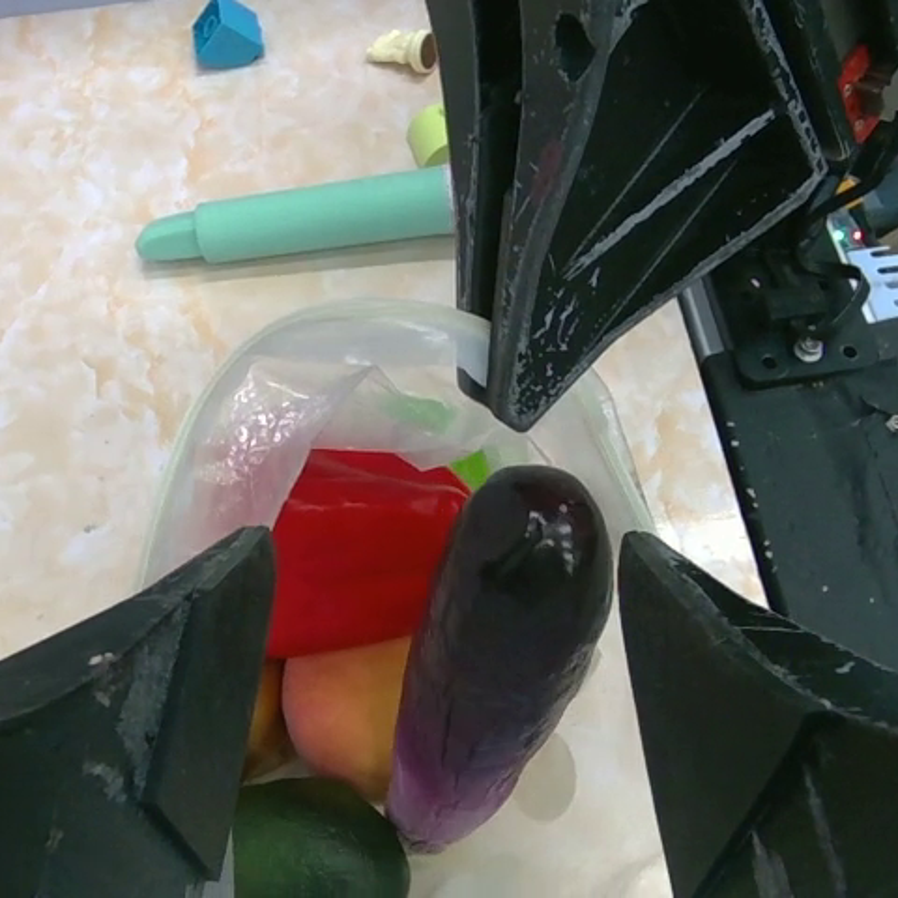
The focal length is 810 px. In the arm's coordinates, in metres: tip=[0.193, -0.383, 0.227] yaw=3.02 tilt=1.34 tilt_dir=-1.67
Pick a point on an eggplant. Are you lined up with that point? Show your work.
Eggplant: at (517, 612)
Spot straight below the gripper: (446, 584)
Error right in the image ≈ 0.014 m
Error up in the image ≈ -0.007 m
Image right, in the arm's axes = (cos(yaw), sin(yaw)) = (cos(3.02), sin(3.02)) = (-0.993, 0.121)
Image up, in the arm's axes = (-sin(yaw), cos(yaw)) = (-0.121, -0.993)
Move = error right · image right + error up · image up = 0.014 · (-0.993, 0.121) + (-0.007) · (-0.121, -0.993) = (-0.013, 0.009) m
Target = tip + move = (0.193, -0.383) + (-0.013, 0.009) = (0.180, -0.374) m
Distance to move = √((-0.013)² + 0.009²) = 0.016 m
Lined up (within 0.02 m)? 0.016 < 0.02, so yes
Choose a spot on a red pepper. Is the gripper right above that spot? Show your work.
Red pepper: at (369, 513)
Spot straight below the gripper: (446, 584)
Error right in the image ≈ -0.027 m
Error up in the image ≈ 0.042 m
Image right, in the arm's axes = (cos(yaw), sin(yaw)) = (cos(3.02), sin(3.02)) = (-0.993, 0.121)
Image up, in the arm's axes = (-sin(yaw), cos(yaw)) = (-0.121, -0.993)
Move = error right · image right + error up · image up = -0.027 · (-0.993, 0.121) + 0.042 · (-0.121, -0.993) = (0.022, -0.045) m
Target = tip + move = (0.193, -0.383) + (0.022, -0.045) = (0.215, -0.428) m
Distance to move = √(0.022² + (-0.045)²) = 0.050 m
Lined up (within 0.02 m)? 0.050 ≥ 0.02, so no
